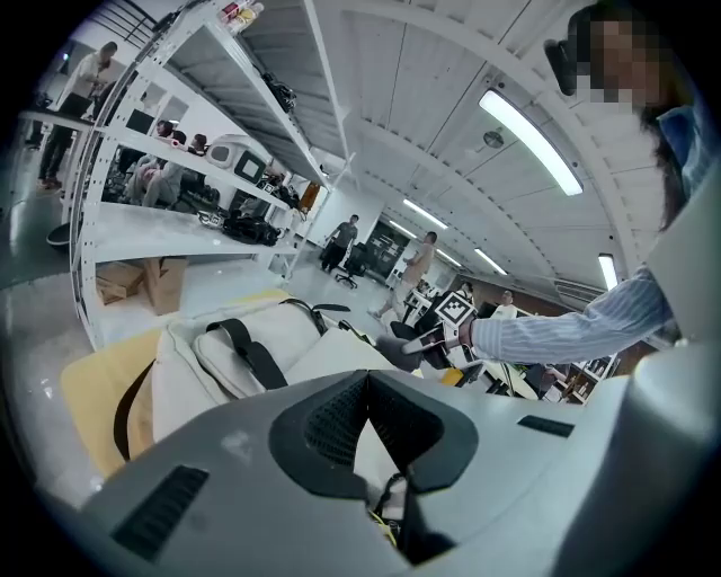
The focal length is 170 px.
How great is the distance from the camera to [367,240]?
5.16 meters

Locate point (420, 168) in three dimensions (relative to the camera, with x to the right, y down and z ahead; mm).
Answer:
(1059, -2264, 2768)

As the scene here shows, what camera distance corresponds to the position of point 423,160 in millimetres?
2384

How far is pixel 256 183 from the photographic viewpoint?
0.90 m

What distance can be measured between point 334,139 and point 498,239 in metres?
3.94

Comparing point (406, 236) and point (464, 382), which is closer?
point (464, 382)

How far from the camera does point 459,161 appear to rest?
2035 mm

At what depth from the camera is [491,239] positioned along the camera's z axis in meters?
3.52

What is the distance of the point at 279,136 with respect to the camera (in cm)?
87.3

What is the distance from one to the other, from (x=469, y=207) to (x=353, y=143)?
2710mm

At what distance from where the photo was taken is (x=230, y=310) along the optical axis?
0.21 metres

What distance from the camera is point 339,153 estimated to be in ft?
5.50

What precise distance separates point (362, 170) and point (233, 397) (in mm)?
5236

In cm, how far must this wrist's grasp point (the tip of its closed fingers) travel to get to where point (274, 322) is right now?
20.0

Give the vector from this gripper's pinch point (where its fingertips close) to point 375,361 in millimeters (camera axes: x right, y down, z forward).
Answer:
(14, 95, 217)

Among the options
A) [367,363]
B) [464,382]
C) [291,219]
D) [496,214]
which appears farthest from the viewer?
[496,214]

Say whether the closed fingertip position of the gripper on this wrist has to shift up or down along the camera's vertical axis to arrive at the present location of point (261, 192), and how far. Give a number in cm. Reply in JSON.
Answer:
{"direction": "up", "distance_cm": 65.1}

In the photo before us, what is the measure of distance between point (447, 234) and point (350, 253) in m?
2.98

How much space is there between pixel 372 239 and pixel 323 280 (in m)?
2.20

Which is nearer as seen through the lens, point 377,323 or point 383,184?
point 377,323

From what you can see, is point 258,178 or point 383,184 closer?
point 258,178

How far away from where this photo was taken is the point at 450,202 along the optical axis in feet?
10.86

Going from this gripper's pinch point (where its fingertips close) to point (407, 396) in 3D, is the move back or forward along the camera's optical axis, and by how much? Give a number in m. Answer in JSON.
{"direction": "back", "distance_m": 0.041}

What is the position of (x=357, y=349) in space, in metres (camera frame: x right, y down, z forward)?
(-0.014, 0.122, 0.321)

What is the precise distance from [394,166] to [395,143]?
874mm

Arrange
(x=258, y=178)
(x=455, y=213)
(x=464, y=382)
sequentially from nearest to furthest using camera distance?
(x=258, y=178)
(x=464, y=382)
(x=455, y=213)

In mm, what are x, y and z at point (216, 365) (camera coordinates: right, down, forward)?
(-141, 74, 123)
